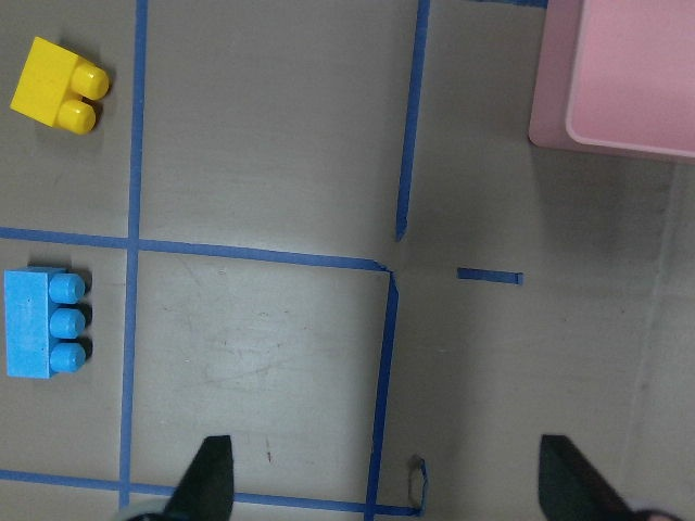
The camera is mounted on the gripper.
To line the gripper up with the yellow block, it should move 25.4cm left and 18.0cm up.
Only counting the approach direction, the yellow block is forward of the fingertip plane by 26.9cm.
